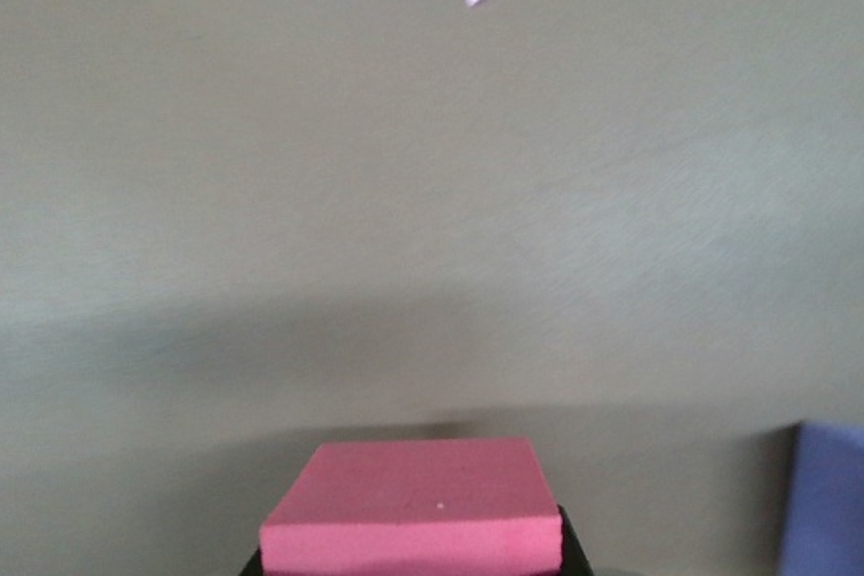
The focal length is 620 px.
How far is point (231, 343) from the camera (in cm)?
22.1
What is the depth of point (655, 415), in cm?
22.2
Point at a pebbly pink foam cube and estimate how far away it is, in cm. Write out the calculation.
Pixel: (410, 552)
Edges: (263, 561), (560, 561)
Apparent size = 560 - 263 = 297 px
True size ≈ 5.9 cm
Depth = focal length * true size / apparent size = 620 * 5.9 / 297 = 12.3 cm
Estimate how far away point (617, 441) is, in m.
0.223
